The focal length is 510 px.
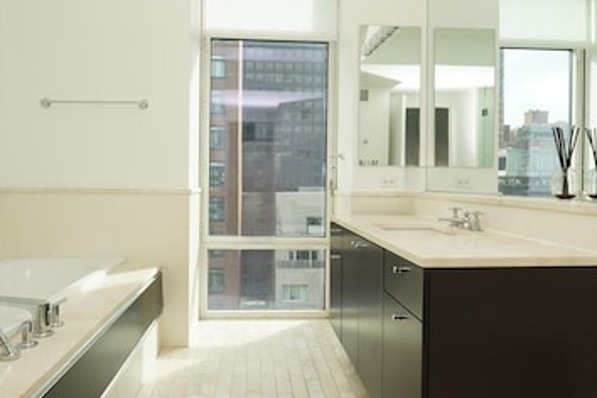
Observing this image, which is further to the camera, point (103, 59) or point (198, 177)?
point (198, 177)

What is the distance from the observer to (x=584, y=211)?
1.56 metres

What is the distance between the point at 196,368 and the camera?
2780 millimetres

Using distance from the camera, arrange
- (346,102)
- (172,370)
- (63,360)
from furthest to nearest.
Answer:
(346,102), (172,370), (63,360)

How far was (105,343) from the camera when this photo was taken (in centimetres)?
185

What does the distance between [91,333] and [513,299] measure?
133 cm

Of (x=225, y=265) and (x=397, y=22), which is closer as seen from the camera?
(x=397, y=22)

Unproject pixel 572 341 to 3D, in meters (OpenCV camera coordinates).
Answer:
(0.77, 0.40, 1.49)

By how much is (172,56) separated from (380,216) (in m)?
1.60

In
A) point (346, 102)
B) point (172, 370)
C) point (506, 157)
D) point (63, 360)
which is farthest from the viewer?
point (346, 102)

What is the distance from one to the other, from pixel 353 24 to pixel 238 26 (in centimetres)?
89

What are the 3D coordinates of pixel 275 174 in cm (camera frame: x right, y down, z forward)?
(-18, -19, 380)

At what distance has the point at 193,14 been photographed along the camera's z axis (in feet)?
10.4

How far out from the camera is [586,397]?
1.49m

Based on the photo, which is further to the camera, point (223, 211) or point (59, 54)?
point (223, 211)

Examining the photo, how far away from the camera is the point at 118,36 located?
119 inches

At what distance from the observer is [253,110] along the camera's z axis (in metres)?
3.76

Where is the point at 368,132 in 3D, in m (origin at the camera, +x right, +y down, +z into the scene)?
(0.44, -0.43, 3.23)

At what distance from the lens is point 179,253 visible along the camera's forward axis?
313cm

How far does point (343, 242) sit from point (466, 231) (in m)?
0.74

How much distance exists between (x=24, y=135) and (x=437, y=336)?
106 inches

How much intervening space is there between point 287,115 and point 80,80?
1464mm

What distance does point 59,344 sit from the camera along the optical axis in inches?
60.1
